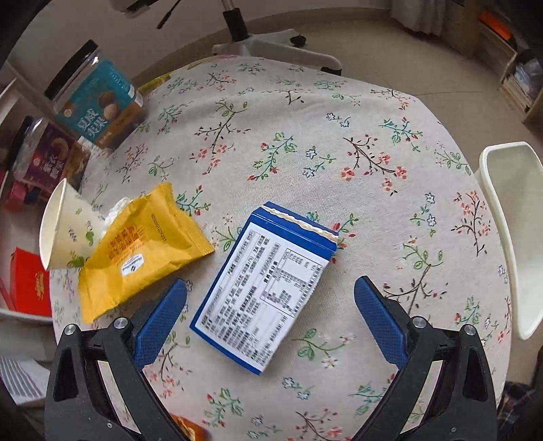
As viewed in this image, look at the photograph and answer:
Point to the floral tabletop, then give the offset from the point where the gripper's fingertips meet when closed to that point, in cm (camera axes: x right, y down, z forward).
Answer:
[339, 112], offset (6.1, -13.7, 3.6)

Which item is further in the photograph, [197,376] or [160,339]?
[197,376]

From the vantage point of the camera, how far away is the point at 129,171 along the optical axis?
0.198 metres

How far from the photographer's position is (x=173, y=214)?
147 mm

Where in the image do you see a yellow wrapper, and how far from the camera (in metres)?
[142,251], 0.137 metres

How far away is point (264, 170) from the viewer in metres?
0.163

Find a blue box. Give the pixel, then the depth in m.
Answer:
(264,288), 0.117 m

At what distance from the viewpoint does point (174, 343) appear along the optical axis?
0.134m

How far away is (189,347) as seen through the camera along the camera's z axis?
0.132 meters

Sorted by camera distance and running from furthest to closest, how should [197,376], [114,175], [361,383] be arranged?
[114,175]
[197,376]
[361,383]

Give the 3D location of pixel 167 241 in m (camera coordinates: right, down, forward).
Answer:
(-0.077, 0.014, 0.142)

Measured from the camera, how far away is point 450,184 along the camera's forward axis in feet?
0.411

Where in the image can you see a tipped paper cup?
(63, 231)

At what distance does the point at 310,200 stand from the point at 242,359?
0.380 feet

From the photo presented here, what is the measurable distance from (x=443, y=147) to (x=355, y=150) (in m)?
0.093

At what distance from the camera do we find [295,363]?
0.378ft

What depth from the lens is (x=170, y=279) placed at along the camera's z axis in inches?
5.96

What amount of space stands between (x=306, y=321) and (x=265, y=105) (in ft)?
0.611

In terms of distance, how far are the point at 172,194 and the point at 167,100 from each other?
0.160 meters

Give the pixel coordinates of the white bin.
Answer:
[513,233]

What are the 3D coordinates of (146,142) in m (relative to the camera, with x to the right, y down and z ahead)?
(-0.149, -0.094, 0.206)

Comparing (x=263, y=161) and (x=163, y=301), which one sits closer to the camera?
(x=163, y=301)
